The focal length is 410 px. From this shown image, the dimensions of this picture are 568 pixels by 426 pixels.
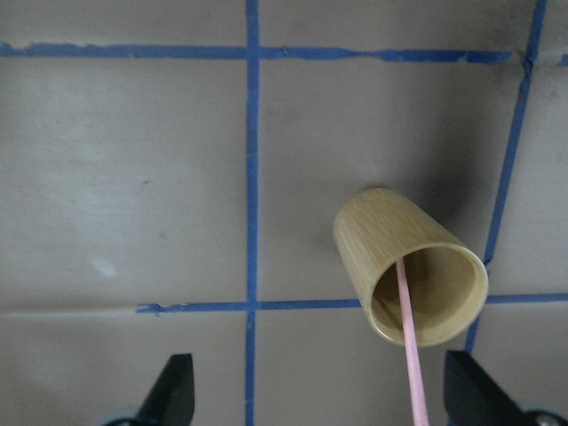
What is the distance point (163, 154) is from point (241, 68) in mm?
100

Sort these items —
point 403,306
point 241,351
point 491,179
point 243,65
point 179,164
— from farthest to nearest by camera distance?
1. point 241,351
2. point 491,179
3. point 179,164
4. point 243,65
5. point 403,306

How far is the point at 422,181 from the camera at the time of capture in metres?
0.38

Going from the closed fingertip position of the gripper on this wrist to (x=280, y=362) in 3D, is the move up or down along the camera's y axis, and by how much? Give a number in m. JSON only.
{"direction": "down", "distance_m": 0.102}

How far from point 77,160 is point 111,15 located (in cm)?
12.2

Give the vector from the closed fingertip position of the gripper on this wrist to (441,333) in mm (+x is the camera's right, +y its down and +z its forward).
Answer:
(99, 28, 135)

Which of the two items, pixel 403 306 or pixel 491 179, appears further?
pixel 491 179

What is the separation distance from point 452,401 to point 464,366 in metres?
0.02

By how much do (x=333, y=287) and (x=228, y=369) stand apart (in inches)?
5.66

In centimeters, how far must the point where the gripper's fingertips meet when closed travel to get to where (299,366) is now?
30.0

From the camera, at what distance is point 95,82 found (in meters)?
0.33

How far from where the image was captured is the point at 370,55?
342 mm

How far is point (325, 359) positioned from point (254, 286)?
0.386 feet

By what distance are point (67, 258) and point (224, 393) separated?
8.43 inches

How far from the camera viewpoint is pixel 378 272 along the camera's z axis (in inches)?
10.44

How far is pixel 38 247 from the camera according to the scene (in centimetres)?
37.5

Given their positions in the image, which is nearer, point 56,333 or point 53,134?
point 53,134

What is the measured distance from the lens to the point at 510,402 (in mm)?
113

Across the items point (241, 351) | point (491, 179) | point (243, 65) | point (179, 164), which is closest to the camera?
point (243, 65)

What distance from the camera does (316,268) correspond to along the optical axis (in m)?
0.40

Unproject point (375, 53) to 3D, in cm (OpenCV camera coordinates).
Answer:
(7.2, -13.1, 34.2)

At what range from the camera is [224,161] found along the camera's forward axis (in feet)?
1.19

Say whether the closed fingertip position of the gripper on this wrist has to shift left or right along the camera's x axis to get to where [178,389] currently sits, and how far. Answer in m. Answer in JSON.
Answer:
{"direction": "left", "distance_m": 0.044}

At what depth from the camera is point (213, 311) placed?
41.0cm

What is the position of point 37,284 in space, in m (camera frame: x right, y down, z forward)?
(-0.238, 0.070, 0.387)

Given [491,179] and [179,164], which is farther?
[491,179]

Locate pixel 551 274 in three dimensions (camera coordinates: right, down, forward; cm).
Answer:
(27.4, 6.7, 42.7)
